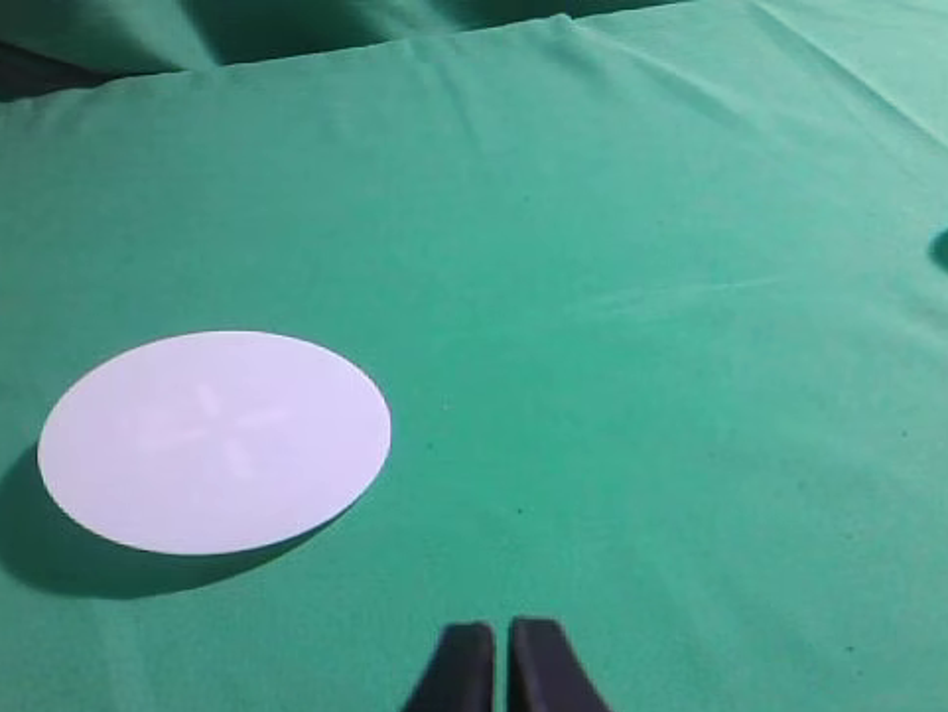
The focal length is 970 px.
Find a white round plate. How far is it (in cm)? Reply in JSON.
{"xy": [207, 442], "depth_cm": 33.8}
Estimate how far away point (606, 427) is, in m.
0.343
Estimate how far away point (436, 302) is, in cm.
41.2
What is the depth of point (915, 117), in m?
0.517
